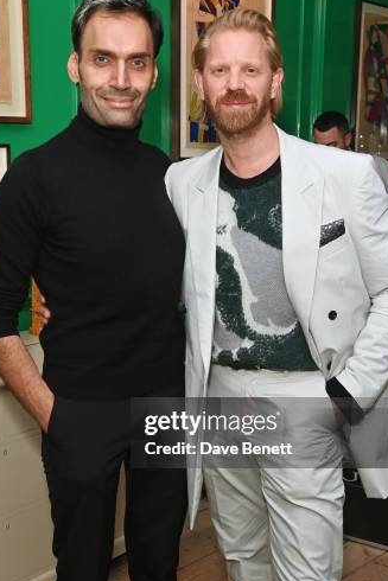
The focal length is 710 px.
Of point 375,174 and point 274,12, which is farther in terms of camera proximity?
point 274,12

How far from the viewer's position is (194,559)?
3000mm

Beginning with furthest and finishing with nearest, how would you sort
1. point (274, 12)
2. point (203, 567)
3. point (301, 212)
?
1. point (274, 12)
2. point (203, 567)
3. point (301, 212)

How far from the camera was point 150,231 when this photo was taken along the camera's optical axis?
6.04 feet

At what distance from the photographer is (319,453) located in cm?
183

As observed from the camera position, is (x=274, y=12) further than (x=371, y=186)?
Yes

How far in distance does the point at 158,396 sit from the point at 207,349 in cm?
19

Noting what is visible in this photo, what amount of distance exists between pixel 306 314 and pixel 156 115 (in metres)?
1.85

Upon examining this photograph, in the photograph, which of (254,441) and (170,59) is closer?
(254,441)

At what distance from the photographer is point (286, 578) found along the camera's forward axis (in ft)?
5.93

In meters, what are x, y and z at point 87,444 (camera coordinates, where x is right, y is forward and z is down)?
(-0.27, 1.79, 0.39)

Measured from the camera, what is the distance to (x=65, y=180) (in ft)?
5.76

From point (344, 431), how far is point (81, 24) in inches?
51.0

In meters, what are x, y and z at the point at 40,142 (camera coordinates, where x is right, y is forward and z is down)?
(-0.60, 2.78, -0.58)

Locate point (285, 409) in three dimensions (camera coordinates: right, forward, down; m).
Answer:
(0.24, 1.83, 0.31)

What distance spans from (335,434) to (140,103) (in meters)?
1.02

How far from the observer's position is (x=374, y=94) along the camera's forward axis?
15.9ft

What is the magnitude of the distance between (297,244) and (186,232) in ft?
1.10

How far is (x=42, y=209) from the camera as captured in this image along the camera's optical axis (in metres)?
1.73

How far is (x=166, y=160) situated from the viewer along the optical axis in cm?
211

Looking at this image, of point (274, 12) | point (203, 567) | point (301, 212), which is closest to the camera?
point (301, 212)

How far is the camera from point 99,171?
181cm

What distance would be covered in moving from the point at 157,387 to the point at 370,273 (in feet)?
2.06
